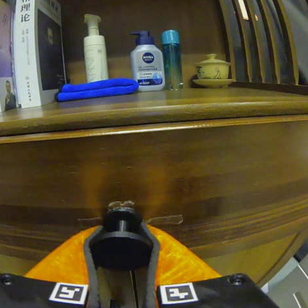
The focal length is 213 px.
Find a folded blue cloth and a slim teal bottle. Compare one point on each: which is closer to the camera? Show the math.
Folded blue cloth: pixel (96, 90), depth ≈ 33.3 cm
Slim teal bottle: pixel (170, 58), depth ≈ 37.5 cm
Compare the depths: 33.3 < 37.5
Answer: folded blue cloth
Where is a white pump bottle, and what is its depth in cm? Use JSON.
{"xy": [95, 55], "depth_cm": 37.5}
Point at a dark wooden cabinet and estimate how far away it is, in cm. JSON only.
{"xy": [29, 162], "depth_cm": 13.1}
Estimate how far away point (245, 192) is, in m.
0.135
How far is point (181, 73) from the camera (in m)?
0.394
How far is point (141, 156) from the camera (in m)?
0.128
